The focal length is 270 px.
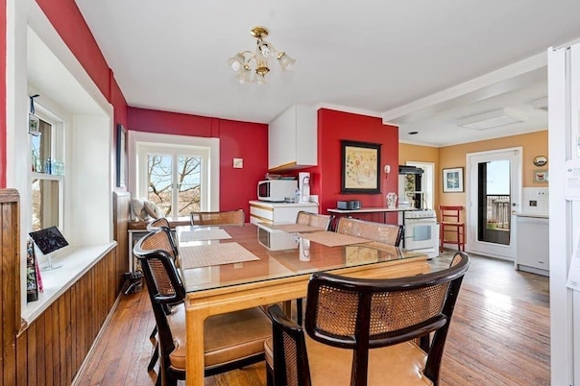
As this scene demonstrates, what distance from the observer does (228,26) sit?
194cm

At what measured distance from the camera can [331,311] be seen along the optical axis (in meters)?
0.68

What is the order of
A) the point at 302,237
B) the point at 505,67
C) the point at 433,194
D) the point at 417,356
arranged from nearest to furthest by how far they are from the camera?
the point at 417,356, the point at 302,237, the point at 505,67, the point at 433,194

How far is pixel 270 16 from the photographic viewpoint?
1.84m

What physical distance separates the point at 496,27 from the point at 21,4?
2751 mm

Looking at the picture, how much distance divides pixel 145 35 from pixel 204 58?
1.62 feet

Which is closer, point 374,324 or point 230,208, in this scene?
point 374,324

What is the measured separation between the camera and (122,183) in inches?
120

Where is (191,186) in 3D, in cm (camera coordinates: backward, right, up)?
(-428, -158, 10)

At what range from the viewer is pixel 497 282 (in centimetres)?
349

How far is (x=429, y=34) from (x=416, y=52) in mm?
277

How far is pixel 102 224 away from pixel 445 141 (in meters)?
6.24

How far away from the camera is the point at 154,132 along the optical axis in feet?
12.6

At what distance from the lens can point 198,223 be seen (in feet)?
8.99

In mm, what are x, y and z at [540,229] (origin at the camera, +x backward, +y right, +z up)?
(-3867, 3558, -526)

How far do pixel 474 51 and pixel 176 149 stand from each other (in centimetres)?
385

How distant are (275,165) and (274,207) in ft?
3.38

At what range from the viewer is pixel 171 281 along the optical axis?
97 cm

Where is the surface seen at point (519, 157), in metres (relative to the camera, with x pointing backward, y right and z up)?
(-4.91, 4.15, 0.64)

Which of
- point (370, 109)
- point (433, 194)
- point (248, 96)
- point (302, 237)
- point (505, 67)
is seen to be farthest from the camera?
point (433, 194)

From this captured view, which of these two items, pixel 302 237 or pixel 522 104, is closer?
pixel 302 237

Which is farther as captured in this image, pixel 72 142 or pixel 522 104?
pixel 522 104

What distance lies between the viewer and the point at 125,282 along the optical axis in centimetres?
304
